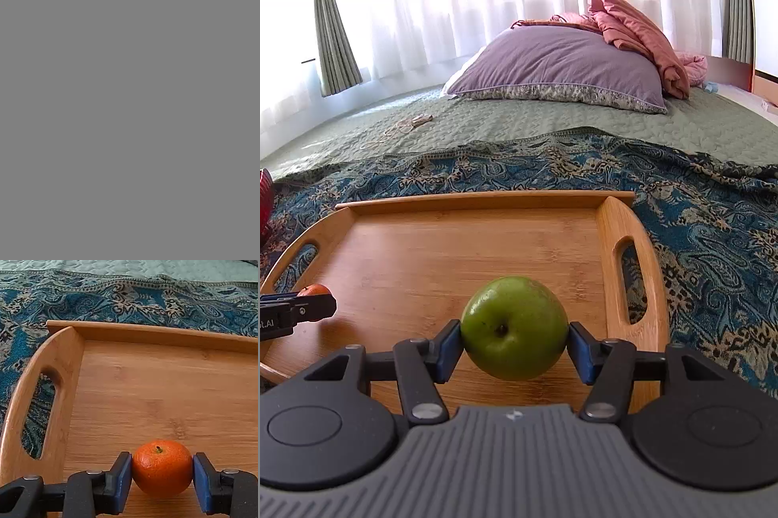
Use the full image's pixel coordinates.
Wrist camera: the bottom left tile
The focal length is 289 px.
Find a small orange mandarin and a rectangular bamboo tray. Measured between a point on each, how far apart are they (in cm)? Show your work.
Small orange mandarin: at (161, 472), depth: about 13.8 cm
Rectangular bamboo tray: at (204, 393), depth: about 25.2 cm
Difference across the image: about 5.3 cm
Depth difference = 25.2 - 13.8 = 11.4 cm
Total distance = sqrt(difference across the image^2 + depth difference^2) = sqrt(5.3^2 + 11.4^2) = 12.6 cm
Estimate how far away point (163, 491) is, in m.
0.14
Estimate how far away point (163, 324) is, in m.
0.34
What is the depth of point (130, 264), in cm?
53.1
